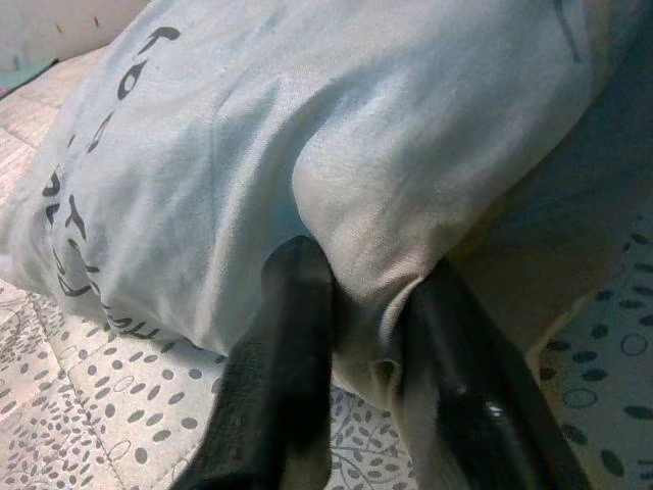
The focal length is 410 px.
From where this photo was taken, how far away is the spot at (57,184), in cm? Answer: 18.1 cm.
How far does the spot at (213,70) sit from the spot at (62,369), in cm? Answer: 21.0 cm.
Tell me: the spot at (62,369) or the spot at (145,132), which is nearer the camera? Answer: The spot at (145,132).
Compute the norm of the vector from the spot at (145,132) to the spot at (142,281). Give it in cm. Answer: 4.7 cm.
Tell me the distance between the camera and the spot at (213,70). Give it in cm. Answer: 11.9 cm.
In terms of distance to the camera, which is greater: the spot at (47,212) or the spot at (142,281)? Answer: The spot at (47,212).
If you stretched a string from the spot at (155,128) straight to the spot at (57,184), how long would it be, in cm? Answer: 9.1 cm.
